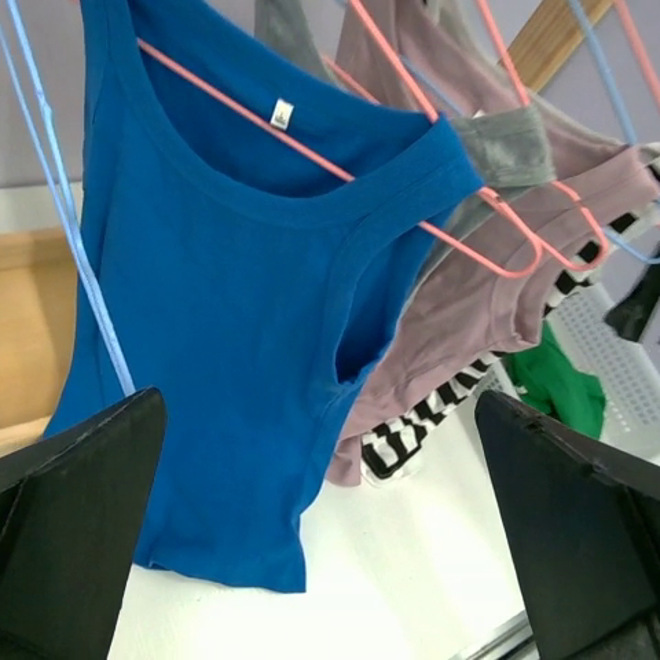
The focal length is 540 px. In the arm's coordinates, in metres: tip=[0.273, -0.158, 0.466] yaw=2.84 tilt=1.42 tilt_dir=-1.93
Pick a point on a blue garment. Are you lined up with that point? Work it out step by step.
Blue garment: pixel (257, 274)
Spot straight below the gripper: (175, 584)
Gap right in the image ≈ 0.011 m
Gap up in the image ≈ 0.203 m
Image right, in the arm's axes = (cos(yaw), sin(yaw)) = (cos(2.84), sin(2.84)) = (-0.955, 0.297)
Image up, in the arm's axes = (-sin(yaw), cos(yaw)) = (-0.297, -0.955)
Move = gap right × image right + gap up × image up = 0.011 × (-0.955, 0.297) + 0.203 × (-0.297, -0.955) = (-0.071, -0.191) m
Target = tip + move = (0.273, -0.158) + (-0.071, -0.191) = (0.202, -0.349) m
Distance to move = √((-0.071)² + (-0.191)²) = 0.204 m
Lined up (within 0.02 m)? 0.204 ≥ 0.02, so no
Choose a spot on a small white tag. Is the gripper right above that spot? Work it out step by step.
Small white tag: pixel (282, 110)
Spot straight below the gripper: (175, 584)
Gap right in the image ≈ -0.004 m
Gap up in the image ≈ 0.231 m
Image right, in the arm's axes = (cos(yaw), sin(yaw)) = (cos(2.84), sin(2.84)) = (-0.955, 0.297)
Image up, in the arm's axes = (-sin(yaw), cos(yaw)) = (-0.297, -0.955)
Move = gap right × image right + gap up × image up = -0.004 × (-0.955, 0.297) + 0.231 × (-0.297, -0.955) = (-0.065, -0.222) m
Target = tip + move = (0.273, -0.158) + (-0.065, -0.222) = (0.208, -0.380) m
Distance to move = √((-0.065)² + (-0.222)²) = 0.231 m
Lined up (within 0.02 m)? 0.231 ≥ 0.02, so no
